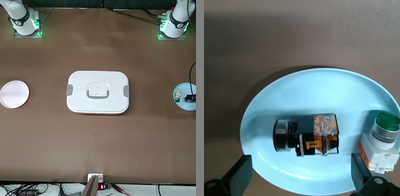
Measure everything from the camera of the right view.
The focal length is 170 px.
How much should the claw move across and up or down to aim at the orange switch at pixel column 307, row 134?

Needs 0.004m to the right and 0.023m up to point at the orange switch at pixel column 307, row 134.

How far away from the viewer does the orange switch at pixel column 307, row 134 sit?

0.163m.

